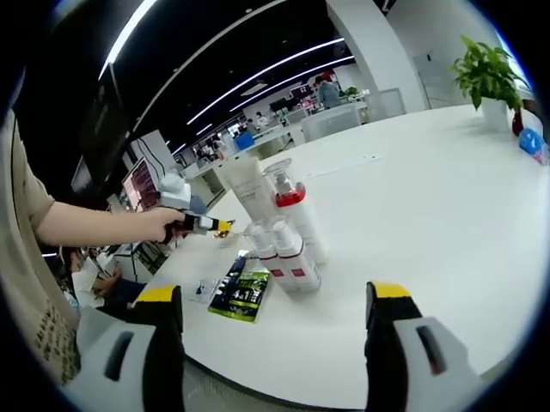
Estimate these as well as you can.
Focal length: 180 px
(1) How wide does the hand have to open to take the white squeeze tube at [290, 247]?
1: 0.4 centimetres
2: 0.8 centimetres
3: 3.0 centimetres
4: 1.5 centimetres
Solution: 3
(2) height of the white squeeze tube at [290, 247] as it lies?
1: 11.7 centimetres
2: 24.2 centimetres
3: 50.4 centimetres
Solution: 1
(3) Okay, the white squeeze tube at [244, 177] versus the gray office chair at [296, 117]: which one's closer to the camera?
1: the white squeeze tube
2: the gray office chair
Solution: 1
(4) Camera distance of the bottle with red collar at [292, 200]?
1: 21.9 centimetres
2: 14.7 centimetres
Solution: 1
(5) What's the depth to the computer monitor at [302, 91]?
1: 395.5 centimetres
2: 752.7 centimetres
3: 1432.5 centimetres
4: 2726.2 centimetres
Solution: 1
